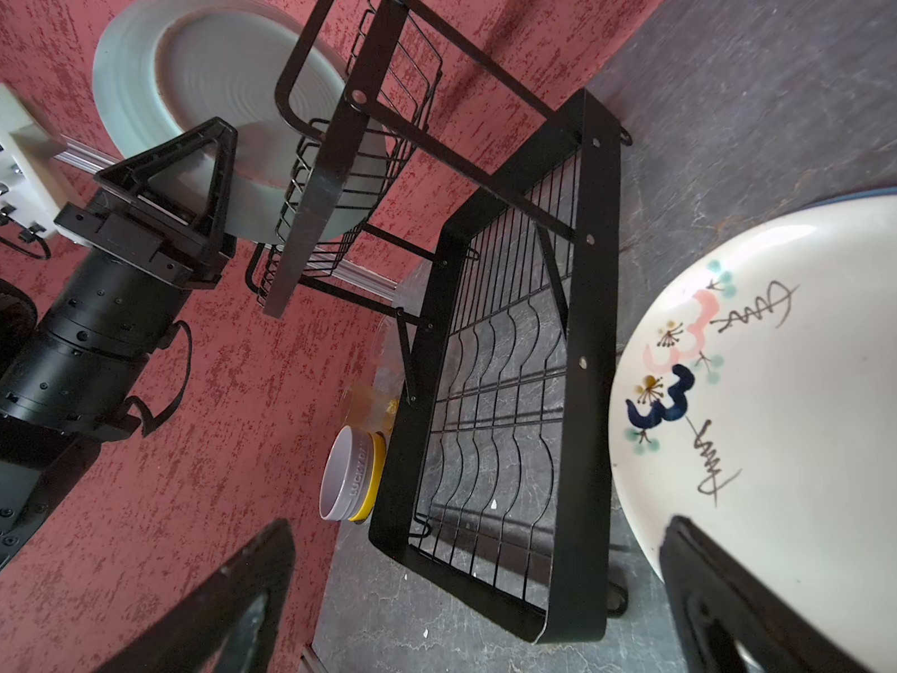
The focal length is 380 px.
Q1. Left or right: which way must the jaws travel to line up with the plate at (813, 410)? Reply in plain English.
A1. Pretty sure it's right.

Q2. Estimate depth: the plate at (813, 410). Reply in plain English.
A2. It's 17.9 centimetres away.

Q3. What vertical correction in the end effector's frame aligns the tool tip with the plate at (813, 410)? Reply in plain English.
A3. It's 2.6 centimetres down in the gripper's frame.

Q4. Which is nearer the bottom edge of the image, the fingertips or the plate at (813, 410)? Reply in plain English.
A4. The fingertips are closer to the bottom edge than the plate at (813, 410).

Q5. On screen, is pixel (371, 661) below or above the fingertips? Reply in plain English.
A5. In the picture, pixel (371, 661) is below the fingertips.

